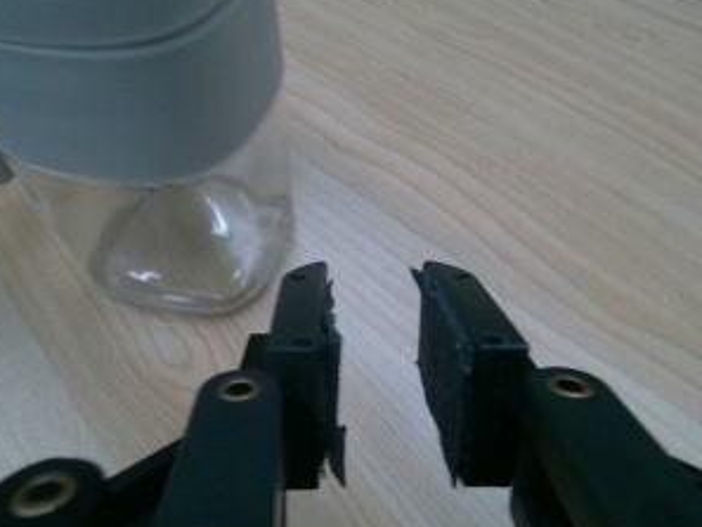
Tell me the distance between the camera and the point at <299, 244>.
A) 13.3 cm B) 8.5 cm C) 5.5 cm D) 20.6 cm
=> D
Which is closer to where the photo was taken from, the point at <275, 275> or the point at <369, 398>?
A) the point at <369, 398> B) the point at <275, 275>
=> A
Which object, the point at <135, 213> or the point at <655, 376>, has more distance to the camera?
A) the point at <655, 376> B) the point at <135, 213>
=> B
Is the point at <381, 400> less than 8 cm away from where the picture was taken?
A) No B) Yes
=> A
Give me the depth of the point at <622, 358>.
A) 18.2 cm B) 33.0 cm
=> A
